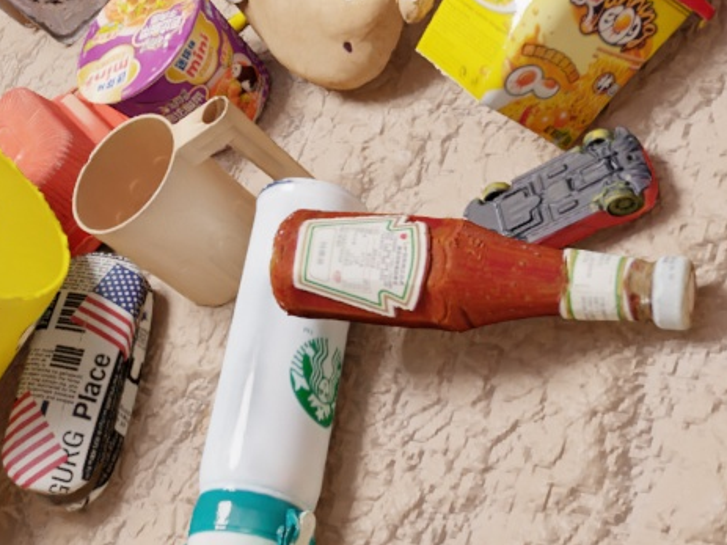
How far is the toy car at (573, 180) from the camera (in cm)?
75.1
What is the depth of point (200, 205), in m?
0.85
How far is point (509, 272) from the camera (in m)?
0.69
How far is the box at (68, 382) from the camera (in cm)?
89.9
